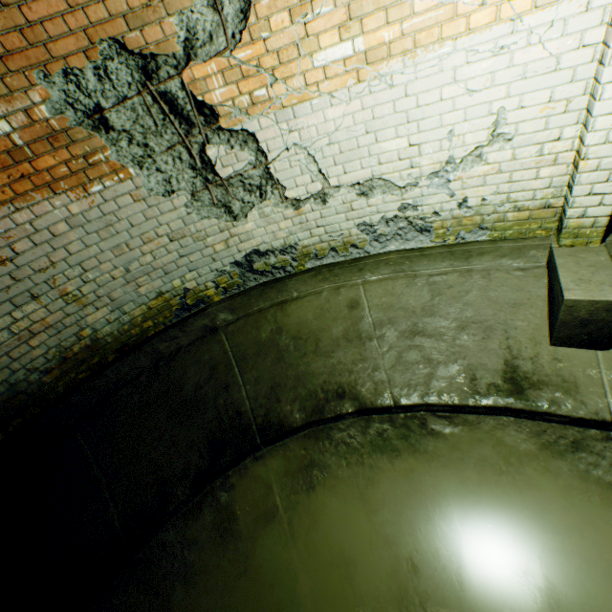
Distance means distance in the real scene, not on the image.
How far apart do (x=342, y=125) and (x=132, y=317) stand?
2789 millimetres

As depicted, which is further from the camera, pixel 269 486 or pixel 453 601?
pixel 269 486

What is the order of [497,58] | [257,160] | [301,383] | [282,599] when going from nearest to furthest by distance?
[282,599] → [497,58] → [257,160] → [301,383]

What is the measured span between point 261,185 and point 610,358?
323 centimetres

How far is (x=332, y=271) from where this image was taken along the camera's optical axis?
344 centimetres

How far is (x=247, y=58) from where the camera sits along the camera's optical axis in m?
2.31

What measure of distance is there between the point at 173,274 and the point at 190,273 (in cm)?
17

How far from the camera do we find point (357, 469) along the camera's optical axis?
7.99 feet

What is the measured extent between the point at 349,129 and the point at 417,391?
7.61 feet

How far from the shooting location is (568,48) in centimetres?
199

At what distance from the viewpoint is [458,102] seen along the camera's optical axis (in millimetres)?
2346

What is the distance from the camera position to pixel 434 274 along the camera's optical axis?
3199mm

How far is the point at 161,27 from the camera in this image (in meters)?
2.14

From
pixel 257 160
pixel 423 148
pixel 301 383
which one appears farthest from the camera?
pixel 301 383

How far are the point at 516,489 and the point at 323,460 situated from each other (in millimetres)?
1368

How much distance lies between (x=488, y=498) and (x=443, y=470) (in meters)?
0.30

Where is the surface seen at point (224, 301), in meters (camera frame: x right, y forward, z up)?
(-0.94, 3.53, 0.05)

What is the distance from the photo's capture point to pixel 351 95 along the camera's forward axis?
2.44 metres

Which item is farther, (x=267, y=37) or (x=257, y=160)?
(x=257, y=160)

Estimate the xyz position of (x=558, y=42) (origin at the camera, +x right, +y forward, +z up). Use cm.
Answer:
(164, 198, 171)

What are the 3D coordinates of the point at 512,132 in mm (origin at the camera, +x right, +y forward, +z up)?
(1603, 2381, 1350)

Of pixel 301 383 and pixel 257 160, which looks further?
pixel 301 383

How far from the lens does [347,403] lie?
2758mm
